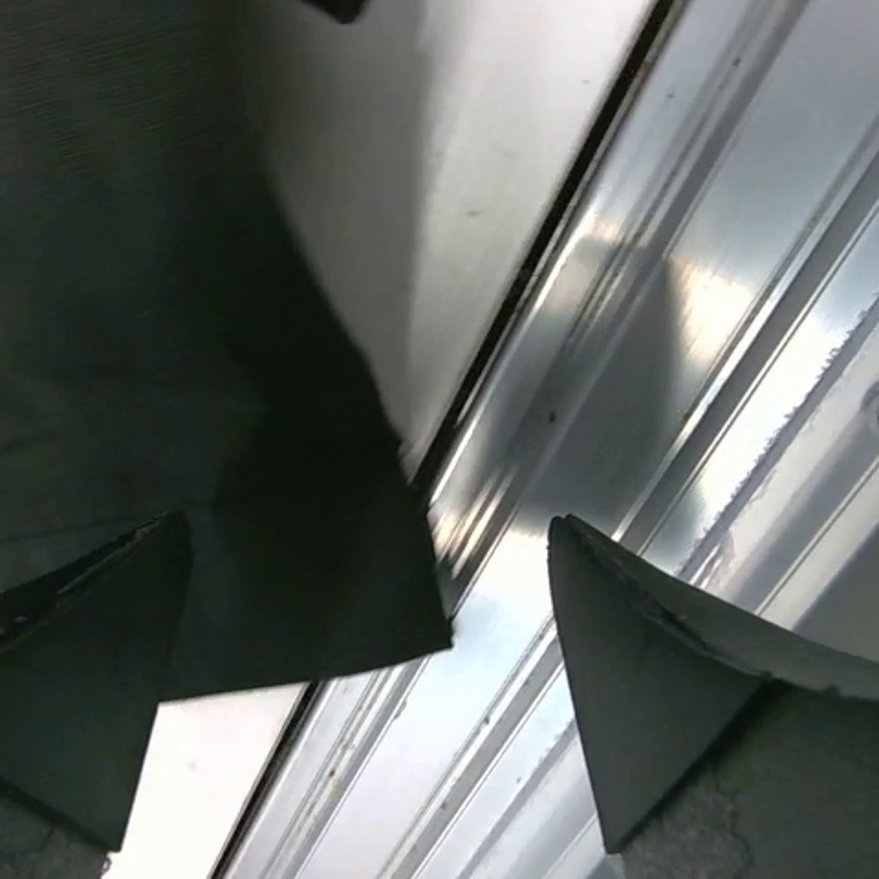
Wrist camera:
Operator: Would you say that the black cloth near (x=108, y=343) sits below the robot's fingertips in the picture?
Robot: No
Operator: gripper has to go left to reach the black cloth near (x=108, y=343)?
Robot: Yes
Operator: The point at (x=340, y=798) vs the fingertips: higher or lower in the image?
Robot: Lower
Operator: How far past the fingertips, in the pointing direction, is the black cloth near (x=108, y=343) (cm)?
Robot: Approximately 3.4 cm
